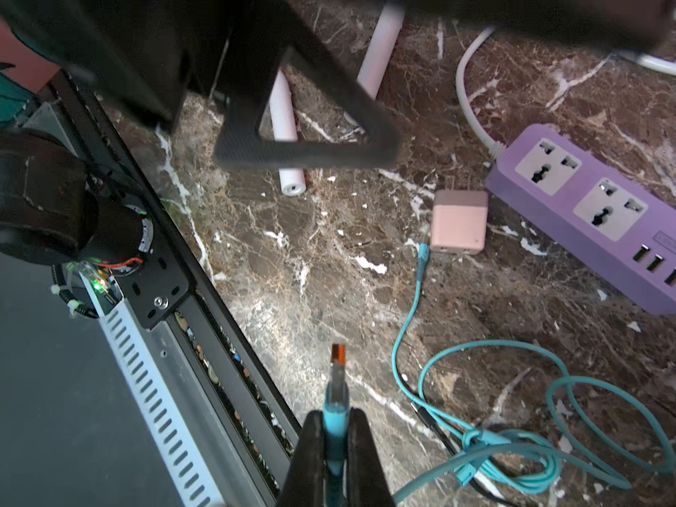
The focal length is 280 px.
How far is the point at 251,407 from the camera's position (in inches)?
10.40

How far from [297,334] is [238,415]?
9.4 centimetres

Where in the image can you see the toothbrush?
(289,171)

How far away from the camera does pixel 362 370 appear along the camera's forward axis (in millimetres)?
250

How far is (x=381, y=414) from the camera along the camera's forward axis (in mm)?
240

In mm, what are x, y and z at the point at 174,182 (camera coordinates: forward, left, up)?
(335, 195, 78)

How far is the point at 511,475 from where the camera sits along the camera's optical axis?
21.3 cm

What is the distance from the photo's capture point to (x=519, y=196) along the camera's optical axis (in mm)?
234

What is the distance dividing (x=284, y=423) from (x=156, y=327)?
16.9 cm

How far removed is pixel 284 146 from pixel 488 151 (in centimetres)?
21.4

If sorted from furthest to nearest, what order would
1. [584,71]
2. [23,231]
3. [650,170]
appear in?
1. [584,71]
2. [650,170]
3. [23,231]

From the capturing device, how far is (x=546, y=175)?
0.22 metres

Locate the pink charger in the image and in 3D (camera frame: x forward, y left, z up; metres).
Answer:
[459, 222], at (0.233, -0.097, 0.023)

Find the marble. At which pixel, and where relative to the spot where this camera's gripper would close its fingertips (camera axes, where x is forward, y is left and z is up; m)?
(368,306), offset (0.166, -0.029, 0.007)

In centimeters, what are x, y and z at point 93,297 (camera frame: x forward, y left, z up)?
(32.7, 29.0, -4.8)

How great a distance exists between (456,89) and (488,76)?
0.099 ft

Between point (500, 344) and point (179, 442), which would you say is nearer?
point (500, 344)

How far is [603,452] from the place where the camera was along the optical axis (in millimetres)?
206

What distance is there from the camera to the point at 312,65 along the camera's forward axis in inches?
4.55

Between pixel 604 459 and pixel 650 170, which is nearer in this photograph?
pixel 604 459
